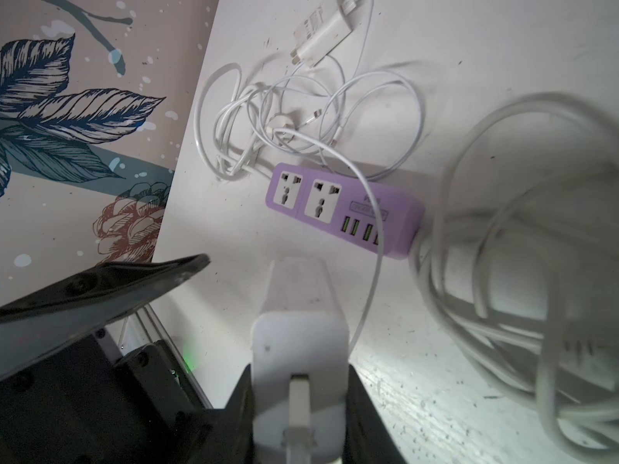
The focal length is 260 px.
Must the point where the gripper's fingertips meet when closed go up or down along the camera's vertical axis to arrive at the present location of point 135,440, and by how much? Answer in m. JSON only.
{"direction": "down", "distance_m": 0.049}

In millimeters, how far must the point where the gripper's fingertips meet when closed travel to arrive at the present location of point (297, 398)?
25

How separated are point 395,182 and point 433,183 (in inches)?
1.25

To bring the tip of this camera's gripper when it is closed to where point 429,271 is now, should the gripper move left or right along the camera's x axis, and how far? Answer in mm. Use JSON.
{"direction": "right", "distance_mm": 92}

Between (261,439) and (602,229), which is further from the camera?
(602,229)

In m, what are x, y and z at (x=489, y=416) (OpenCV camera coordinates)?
(0.113, 0.108, 0.169)

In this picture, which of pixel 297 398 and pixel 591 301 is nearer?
pixel 297 398

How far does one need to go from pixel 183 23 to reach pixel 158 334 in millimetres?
618

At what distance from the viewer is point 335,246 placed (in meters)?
0.262

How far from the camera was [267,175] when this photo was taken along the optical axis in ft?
1.138

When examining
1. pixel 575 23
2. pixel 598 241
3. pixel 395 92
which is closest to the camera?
pixel 598 241

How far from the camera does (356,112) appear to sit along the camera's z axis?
266 millimetres

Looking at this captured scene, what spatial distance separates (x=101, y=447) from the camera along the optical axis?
112mm

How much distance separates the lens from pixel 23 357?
8.6 centimetres

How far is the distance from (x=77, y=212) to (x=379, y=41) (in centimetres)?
61.3

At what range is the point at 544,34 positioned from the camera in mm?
177

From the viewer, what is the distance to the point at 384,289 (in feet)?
0.731

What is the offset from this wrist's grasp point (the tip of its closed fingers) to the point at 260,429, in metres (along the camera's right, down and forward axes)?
(-0.010, 0.006, -0.017)

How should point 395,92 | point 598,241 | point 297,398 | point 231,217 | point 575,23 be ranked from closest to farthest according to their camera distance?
point 297,398 < point 598,241 < point 575,23 < point 395,92 < point 231,217

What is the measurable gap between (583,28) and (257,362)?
25.6 centimetres

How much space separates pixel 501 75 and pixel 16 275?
2.519 ft

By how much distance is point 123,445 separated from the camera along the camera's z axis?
0.124 m

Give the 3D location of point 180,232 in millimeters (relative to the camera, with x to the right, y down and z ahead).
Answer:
(-249, 0, 494)

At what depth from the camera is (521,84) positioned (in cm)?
18.1

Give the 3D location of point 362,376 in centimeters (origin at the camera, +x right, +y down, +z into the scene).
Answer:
(4.4, 11.5, 22.5)

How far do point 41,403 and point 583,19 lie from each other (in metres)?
0.340

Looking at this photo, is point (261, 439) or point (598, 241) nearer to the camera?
point (261, 439)
